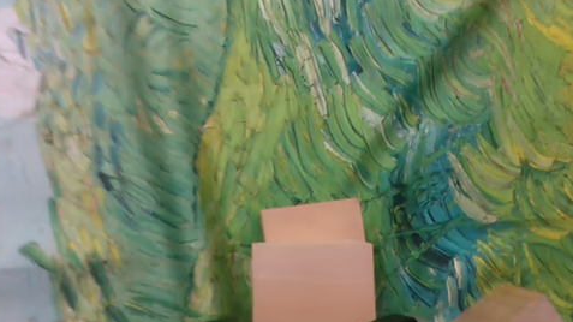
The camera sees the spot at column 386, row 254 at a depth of 0.385 m.
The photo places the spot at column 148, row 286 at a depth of 0.371 m.
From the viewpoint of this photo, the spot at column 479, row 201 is 0.395 m away.
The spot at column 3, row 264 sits 0.367 m from the camera.
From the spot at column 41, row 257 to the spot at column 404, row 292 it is 0.248 m.
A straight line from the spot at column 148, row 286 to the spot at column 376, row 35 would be 0.241 m long.
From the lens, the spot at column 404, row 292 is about 0.382 m away.
